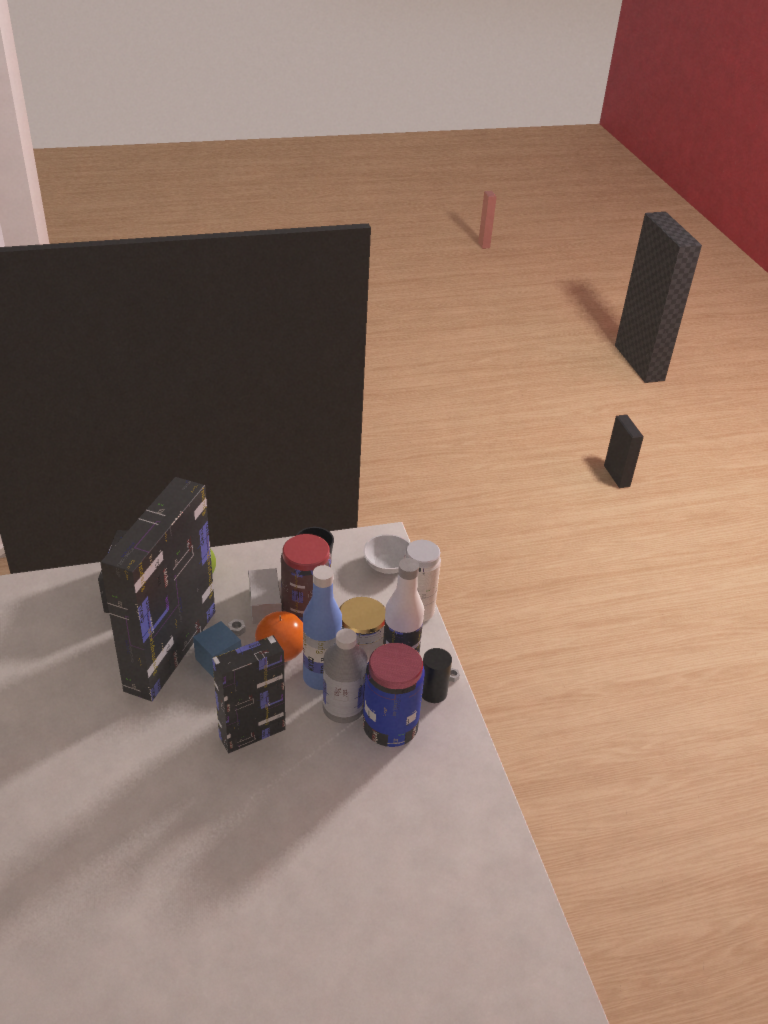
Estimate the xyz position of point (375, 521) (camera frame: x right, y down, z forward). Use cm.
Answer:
(-2.8, 3.1, 330.5)

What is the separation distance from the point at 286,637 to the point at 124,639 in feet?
0.831

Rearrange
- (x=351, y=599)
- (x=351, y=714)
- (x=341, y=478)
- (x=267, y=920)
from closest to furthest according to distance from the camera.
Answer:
(x=267, y=920) → (x=351, y=714) → (x=351, y=599) → (x=341, y=478)

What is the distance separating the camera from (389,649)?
1.494 meters

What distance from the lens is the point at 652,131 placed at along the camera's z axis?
5.663 m

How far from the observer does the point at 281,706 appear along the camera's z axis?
1.516 metres

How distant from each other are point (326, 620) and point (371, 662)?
0.103 metres

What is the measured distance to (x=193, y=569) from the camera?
62.97 inches

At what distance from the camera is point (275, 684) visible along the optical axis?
147.7cm

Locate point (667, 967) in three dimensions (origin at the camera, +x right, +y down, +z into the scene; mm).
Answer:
(620, 996, 2222)

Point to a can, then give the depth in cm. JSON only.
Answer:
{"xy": [364, 618], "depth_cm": 169.6}

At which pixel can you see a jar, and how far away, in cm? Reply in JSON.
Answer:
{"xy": [300, 570], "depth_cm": 163.6}

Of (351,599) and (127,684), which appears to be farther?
(351,599)

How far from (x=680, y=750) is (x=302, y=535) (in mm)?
1470

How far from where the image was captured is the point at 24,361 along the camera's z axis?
192.5 cm

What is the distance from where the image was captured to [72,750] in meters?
1.509

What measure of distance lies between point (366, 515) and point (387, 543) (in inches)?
57.45

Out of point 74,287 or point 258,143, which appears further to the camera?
point 258,143

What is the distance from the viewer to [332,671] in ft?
4.931
